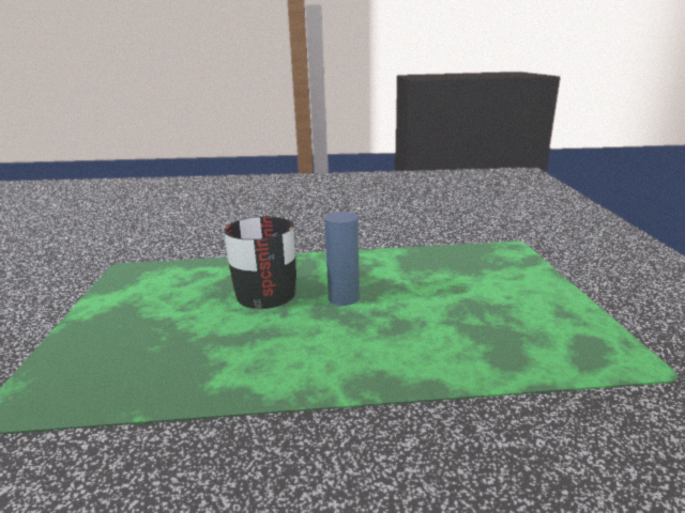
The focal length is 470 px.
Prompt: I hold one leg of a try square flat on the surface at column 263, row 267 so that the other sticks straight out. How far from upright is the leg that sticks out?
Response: 89°

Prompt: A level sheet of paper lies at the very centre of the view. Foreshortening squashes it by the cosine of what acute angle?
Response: 66°

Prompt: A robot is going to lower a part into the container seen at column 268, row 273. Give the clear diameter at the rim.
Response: 6.0 cm

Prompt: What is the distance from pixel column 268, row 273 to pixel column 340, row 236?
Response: 7.5 cm

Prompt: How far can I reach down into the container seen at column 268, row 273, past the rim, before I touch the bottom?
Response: 7.0 cm

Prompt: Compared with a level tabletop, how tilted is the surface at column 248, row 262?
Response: 89°

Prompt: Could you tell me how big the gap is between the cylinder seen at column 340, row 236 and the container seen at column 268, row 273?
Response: 3.1 cm

